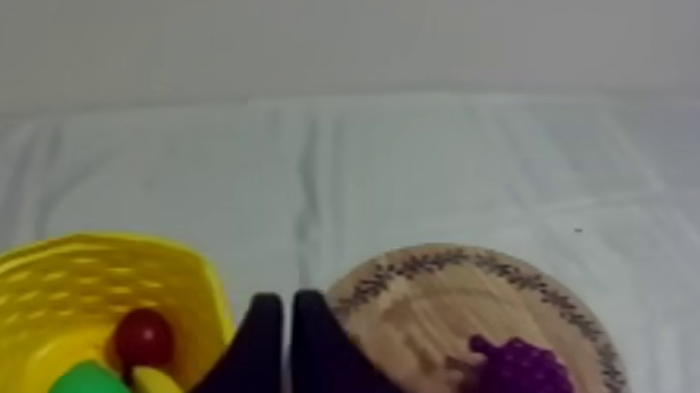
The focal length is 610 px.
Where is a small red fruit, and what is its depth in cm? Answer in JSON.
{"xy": [143, 337], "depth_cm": 46.0}
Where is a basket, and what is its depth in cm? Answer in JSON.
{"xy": [44, 302], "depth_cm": 45.0}
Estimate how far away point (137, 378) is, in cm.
44.9
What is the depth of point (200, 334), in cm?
44.4
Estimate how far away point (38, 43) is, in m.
0.648
